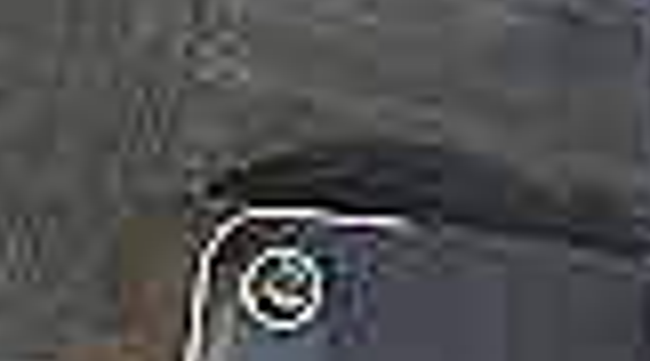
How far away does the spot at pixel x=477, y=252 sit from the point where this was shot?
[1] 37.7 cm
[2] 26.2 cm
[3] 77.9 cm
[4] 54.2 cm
[4] 54.2 cm
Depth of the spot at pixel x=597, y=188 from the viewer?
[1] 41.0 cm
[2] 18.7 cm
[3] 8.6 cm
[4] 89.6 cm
[4] 89.6 cm
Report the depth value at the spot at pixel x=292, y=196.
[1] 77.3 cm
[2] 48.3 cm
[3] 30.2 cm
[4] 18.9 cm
[1] 77.3 cm
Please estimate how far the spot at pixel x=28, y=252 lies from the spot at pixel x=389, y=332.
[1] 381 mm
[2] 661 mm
[1] 381 mm
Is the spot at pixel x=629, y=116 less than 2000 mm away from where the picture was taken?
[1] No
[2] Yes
[2] Yes
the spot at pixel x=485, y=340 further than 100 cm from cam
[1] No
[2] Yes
[1] No
